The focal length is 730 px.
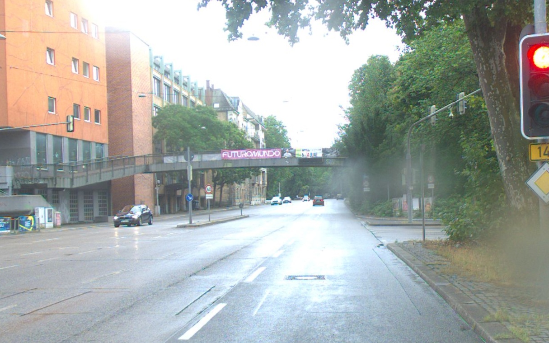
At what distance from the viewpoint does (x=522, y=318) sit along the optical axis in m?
8.22

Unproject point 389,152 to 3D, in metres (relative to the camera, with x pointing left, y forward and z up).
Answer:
(-9.54, 60.16, 1.54)

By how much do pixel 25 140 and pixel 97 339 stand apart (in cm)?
5519

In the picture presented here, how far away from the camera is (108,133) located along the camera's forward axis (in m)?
74.0

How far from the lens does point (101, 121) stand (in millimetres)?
72870

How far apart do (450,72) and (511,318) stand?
48.7 meters

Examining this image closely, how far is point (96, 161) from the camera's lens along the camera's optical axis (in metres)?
70.8

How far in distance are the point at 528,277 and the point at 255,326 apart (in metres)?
5.72

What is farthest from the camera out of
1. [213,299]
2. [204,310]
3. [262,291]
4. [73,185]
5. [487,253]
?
[73,185]

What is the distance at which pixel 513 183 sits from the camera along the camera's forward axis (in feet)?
71.4

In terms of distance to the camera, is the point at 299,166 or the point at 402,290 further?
the point at 299,166

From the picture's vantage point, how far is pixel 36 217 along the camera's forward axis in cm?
4896

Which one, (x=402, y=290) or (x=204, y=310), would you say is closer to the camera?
(x=204, y=310)

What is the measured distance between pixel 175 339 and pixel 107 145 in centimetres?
6762

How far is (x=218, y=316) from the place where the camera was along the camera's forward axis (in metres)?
9.66

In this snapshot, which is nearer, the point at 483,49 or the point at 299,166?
the point at 483,49

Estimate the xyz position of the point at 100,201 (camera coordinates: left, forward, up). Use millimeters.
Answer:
(16671, 71936, -2771)

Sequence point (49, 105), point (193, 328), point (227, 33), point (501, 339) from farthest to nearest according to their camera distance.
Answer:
point (49, 105) > point (227, 33) > point (193, 328) > point (501, 339)

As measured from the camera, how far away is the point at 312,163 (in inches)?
2946

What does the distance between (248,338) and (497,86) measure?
16.4m

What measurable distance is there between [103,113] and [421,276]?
6270 cm

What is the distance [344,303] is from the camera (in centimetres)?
1065

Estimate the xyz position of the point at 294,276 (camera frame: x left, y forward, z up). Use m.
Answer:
(-0.41, 14.77, -2.03)
